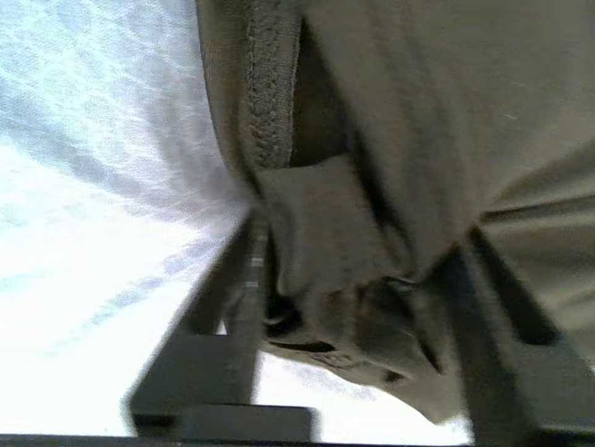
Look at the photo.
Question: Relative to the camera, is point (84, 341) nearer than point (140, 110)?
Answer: no

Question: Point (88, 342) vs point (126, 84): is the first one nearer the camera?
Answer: no

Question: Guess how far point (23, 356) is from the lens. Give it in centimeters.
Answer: about 14.0 cm

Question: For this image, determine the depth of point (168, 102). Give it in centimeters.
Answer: about 11.2 cm

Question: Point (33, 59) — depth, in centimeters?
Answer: about 10.0 cm

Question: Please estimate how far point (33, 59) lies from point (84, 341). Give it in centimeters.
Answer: about 9.2 cm

